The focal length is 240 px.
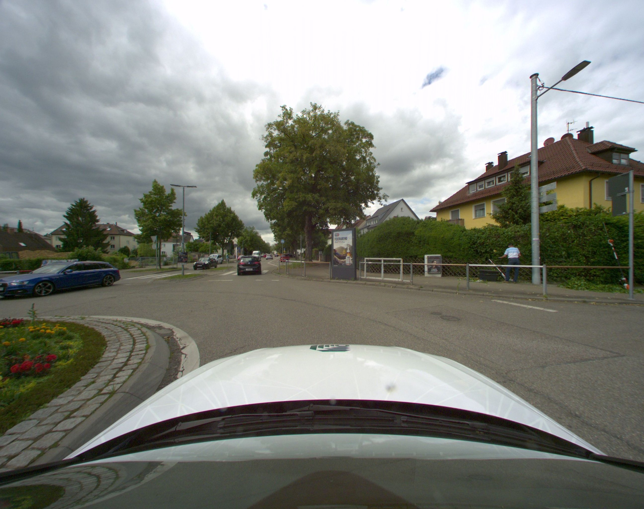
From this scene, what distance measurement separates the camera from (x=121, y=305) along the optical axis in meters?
7.90

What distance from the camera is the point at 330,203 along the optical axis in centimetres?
1993

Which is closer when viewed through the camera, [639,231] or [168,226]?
[639,231]

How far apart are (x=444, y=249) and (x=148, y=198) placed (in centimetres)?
2832

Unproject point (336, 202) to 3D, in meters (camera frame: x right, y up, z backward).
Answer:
(0.93, 4.68, -22.44)

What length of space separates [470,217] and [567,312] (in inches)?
920

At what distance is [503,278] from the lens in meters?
10.9

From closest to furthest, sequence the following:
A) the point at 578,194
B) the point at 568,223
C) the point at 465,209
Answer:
the point at 568,223 → the point at 578,194 → the point at 465,209

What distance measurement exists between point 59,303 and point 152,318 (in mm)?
5536

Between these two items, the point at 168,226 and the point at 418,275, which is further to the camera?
the point at 168,226

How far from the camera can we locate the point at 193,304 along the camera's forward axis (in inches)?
306

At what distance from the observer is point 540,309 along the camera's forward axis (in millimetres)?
5911

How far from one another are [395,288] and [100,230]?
341 ft

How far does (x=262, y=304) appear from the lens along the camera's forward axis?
288 inches

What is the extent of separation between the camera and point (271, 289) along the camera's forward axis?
10.1 metres

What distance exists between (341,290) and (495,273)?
689 cm

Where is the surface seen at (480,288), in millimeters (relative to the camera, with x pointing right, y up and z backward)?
(5584, -1258, -8711)

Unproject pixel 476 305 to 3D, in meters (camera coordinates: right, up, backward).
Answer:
(4.01, -1.39, -6.44)

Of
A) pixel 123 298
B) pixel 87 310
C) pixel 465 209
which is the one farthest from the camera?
pixel 465 209

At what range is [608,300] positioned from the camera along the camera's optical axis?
668cm

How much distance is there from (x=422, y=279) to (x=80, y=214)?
100947 millimetres

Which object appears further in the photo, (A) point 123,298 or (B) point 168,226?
(B) point 168,226

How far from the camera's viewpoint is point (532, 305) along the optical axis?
6.30 m
